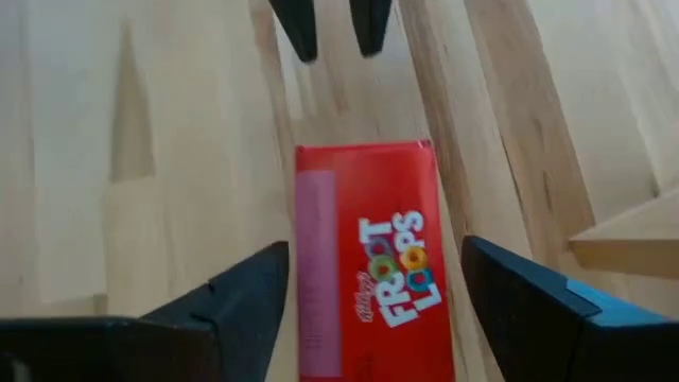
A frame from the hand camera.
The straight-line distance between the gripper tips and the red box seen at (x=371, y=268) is 1 centimetre.
